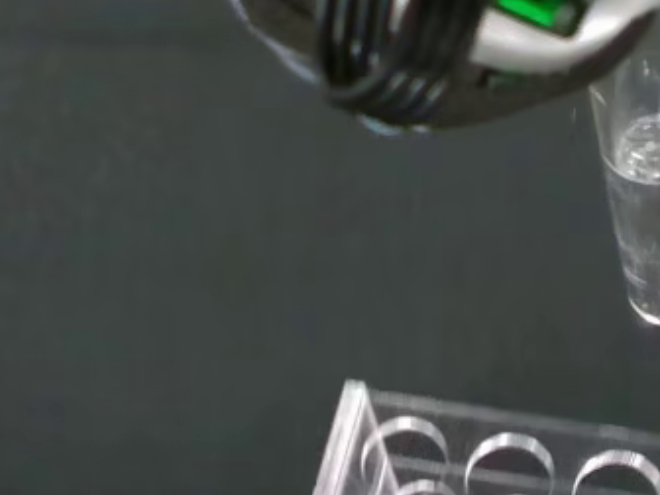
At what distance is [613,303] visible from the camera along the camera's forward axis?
0.354 m

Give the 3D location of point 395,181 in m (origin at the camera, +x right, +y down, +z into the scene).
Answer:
(0.021, -0.022, 0.394)

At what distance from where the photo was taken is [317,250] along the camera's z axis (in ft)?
1.258

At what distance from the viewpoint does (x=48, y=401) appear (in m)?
0.369

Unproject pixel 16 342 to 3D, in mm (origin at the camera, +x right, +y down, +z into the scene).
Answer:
(-96, 30, 383)

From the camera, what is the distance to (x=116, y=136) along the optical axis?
1.390ft

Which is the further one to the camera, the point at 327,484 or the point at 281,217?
the point at 281,217

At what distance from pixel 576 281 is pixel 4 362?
0.579 feet

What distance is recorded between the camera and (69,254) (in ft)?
1.307

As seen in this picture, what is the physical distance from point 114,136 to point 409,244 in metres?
0.113

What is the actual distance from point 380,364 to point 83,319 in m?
0.096

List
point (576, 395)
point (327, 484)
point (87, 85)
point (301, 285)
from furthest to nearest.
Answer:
point (87, 85) → point (301, 285) → point (576, 395) → point (327, 484)

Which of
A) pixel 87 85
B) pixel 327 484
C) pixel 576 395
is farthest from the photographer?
pixel 87 85

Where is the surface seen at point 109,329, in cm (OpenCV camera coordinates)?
(-6.8, 2.6, 38.0)

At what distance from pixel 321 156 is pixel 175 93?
0.200 feet

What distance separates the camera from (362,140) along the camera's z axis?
0.405 m

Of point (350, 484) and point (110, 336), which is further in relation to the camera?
point (110, 336)

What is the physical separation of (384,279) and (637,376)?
3.31 inches

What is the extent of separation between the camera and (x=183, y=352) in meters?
0.370

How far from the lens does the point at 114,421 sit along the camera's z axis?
0.361m

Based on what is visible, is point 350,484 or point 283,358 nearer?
point 350,484

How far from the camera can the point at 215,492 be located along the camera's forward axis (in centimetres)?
34.2

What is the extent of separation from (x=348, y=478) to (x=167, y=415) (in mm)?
108
